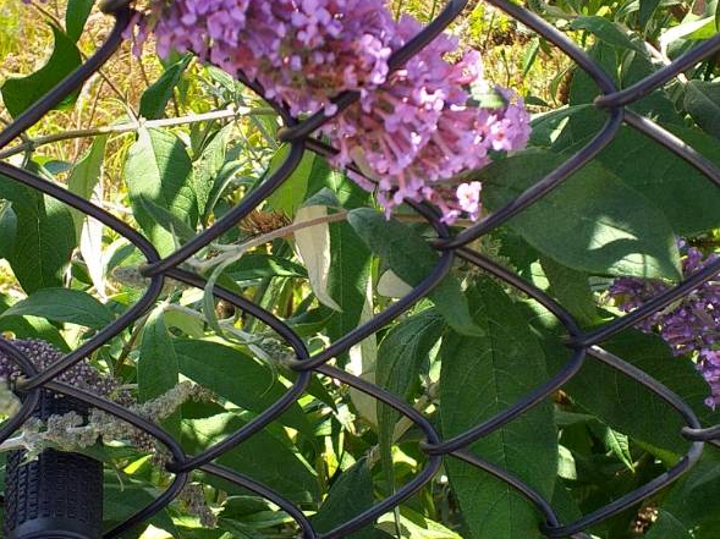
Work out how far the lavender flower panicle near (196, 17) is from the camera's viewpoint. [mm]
Around 535 mm.
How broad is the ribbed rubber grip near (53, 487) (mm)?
Around 34 mm.
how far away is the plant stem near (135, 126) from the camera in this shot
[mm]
Around 761 mm.
